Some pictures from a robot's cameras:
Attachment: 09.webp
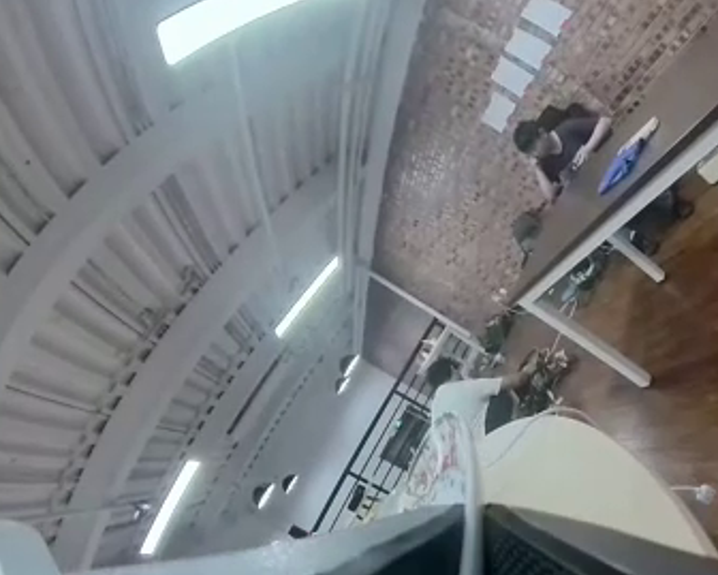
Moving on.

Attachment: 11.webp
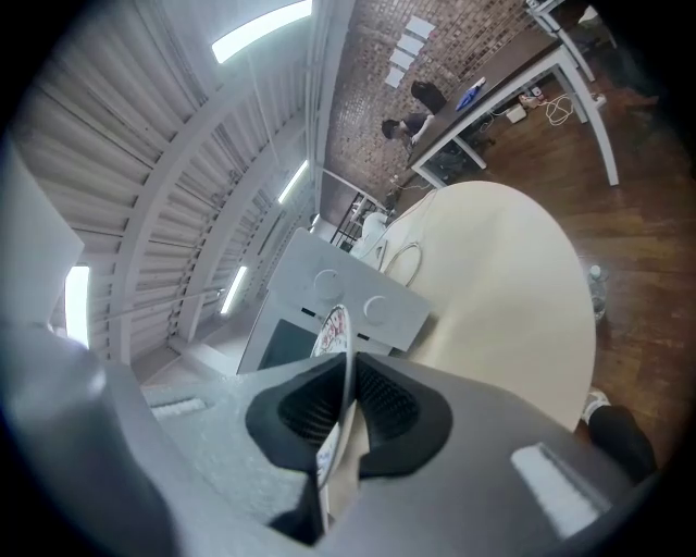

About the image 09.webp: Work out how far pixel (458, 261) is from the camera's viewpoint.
3.98 m
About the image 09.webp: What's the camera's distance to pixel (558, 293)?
2.71 m
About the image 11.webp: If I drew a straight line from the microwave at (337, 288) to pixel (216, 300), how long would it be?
4.69 m
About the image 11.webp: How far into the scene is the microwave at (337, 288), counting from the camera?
0.21 m
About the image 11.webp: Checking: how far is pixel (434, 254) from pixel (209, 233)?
3.26 m
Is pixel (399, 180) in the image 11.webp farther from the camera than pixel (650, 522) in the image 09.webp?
yes
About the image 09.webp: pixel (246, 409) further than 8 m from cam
no
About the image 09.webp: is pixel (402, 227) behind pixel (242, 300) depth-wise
yes
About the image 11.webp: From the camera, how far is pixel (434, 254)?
0.34 m
